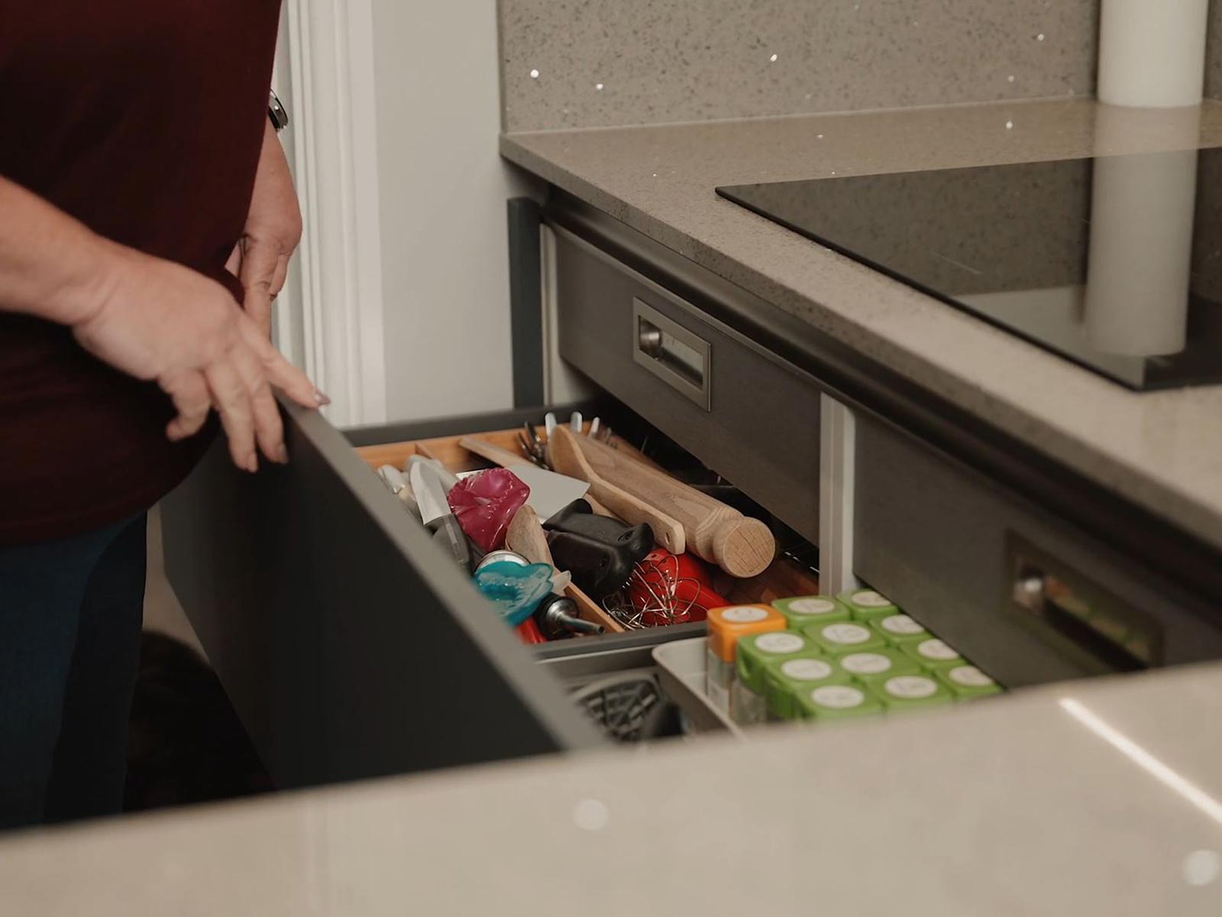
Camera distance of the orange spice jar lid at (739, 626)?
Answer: 217.1 cm
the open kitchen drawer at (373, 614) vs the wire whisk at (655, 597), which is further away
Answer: The wire whisk
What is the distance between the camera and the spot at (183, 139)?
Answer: 213.1 cm
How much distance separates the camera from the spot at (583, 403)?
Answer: 324.3 cm
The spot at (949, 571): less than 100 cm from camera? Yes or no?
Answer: No
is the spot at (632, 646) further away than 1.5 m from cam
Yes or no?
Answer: Yes
